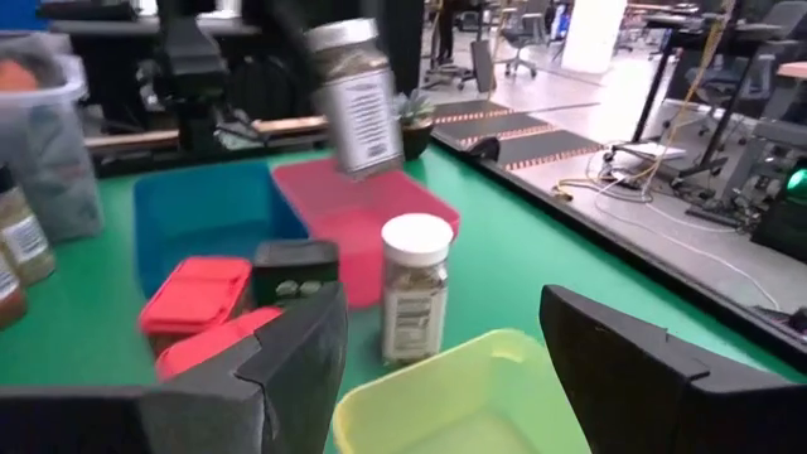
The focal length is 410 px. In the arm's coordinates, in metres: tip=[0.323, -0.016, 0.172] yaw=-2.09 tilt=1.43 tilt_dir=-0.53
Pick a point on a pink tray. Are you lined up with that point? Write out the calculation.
Pink tray: pixel (346, 208)
Going straight down, the gripper lands: below the picture
Gap right in the picture ≈ -0.080 m
Gap up in the picture ≈ 0.358 m
Picture right, in the arm's axes = (cos(yaw), sin(yaw)) = (cos(-2.09), sin(-2.09)) = (-0.496, -0.868)
Picture up, in the arm's axes = (-sin(yaw), cos(yaw)) = (0.868, -0.496)
Move = gap right × picture right + gap up × picture up = -0.080 × (-0.496, -0.868) + 0.358 × (0.868, -0.496) = (0.350, -0.108) m
New position = tip + move = (0.323, -0.016) + (0.350, -0.108) = (0.673, -0.124) m
Length of the move = √(0.350² + (-0.108)²) = 0.366 m
Lined up (within 0.02 m)? 0.366 ≥ 0.02, so no
